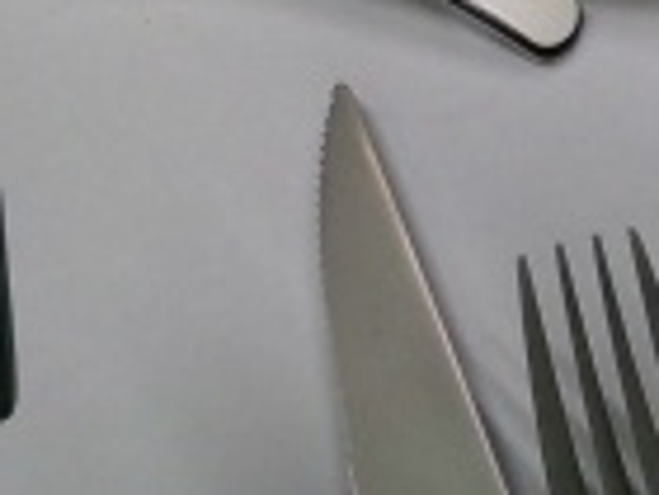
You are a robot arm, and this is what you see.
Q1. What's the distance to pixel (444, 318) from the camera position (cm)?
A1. Approx. 16.1 centimeters.

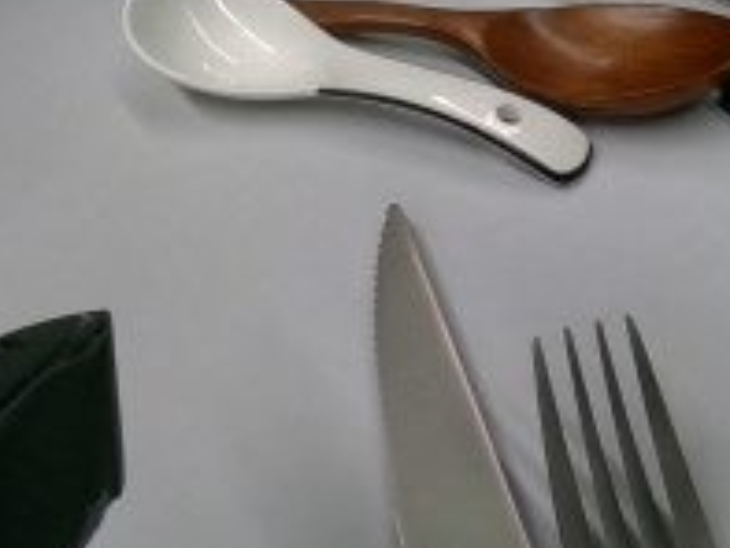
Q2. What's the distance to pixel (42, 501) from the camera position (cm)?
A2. Approx. 7.3 centimeters.

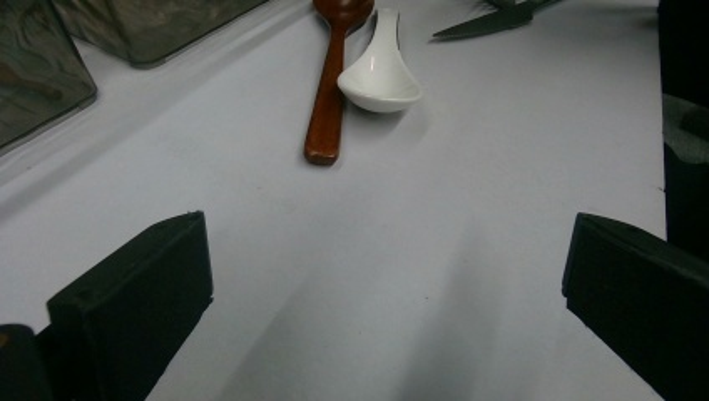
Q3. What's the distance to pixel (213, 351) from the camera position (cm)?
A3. Approx. 11.3 centimeters.

